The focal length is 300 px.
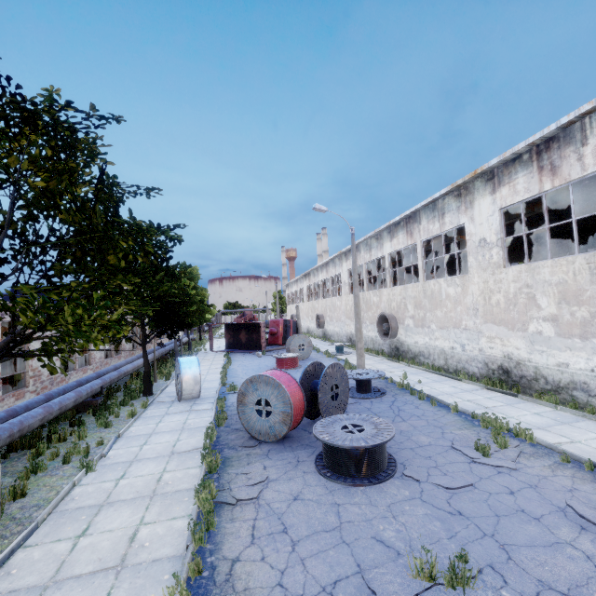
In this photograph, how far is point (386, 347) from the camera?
77.8 ft

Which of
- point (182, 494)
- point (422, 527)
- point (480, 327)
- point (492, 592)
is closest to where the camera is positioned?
point (492, 592)

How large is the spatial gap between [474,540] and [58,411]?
1255 cm

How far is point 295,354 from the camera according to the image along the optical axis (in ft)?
70.9

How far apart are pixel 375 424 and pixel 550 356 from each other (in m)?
8.40

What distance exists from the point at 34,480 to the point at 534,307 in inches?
683

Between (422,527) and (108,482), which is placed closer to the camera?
(422,527)

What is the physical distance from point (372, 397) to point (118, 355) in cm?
2206

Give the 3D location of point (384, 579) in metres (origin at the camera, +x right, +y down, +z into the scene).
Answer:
(1.25, 4.08, 4.32)

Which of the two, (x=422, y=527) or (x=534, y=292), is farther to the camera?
(x=534, y=292)

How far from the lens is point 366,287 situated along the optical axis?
2678 centimetres

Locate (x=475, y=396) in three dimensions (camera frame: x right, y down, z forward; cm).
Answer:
(748, 414, 1257)

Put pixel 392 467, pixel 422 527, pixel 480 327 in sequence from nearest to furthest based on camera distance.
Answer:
pixel 422 527
pixel 392 467
pixel 480 327

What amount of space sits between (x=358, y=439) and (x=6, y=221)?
777 cm

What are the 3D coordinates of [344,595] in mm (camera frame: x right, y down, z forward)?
(643, 4150, 4156)

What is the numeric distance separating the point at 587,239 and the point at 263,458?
95.7 ft

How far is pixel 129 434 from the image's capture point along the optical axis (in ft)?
34.4

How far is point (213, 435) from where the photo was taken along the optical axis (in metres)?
9.28

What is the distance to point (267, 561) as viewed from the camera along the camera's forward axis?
480cm

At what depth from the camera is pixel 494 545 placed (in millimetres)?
4867

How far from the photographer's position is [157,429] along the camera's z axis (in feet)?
35.3

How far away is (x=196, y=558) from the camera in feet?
15.5

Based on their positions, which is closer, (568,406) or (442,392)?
(568,406)
